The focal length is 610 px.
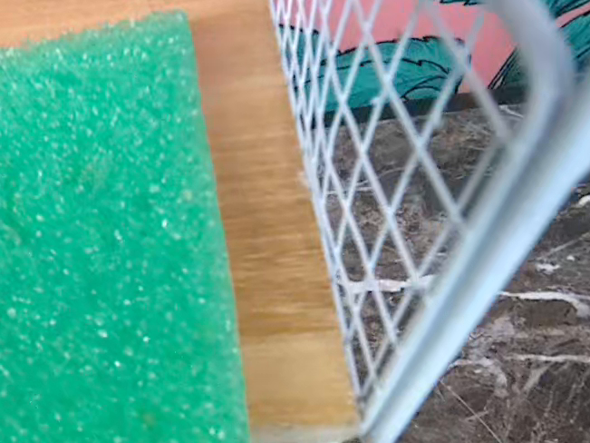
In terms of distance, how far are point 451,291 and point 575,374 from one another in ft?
1.252

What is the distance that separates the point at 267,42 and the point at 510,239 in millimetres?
123

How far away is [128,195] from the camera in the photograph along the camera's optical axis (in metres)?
0.128

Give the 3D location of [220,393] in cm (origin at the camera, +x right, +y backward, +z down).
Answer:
(-1.2, -10.4, 2.7)

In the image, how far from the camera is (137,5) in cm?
20.4

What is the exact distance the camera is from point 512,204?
3.29 inches

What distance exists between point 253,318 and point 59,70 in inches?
2.96

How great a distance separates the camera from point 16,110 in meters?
0.141

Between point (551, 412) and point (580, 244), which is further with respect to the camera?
point (580, 244)

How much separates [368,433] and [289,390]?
0.017m

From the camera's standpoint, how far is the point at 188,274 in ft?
0.388

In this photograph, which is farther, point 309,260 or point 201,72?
point 201,72

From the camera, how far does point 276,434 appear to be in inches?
4.74

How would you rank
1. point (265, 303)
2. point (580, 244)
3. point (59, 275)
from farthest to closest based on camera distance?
point (580, 244) → point (265, 303) → point (59, 275)

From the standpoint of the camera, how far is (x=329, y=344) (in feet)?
0.436

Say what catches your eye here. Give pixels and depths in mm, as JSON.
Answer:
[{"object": "overhanging green sponge", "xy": [62, 280], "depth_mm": 113}]

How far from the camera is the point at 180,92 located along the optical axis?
14.8cm

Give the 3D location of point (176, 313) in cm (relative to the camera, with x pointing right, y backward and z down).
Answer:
(-2.1, -11.3, 1.6)
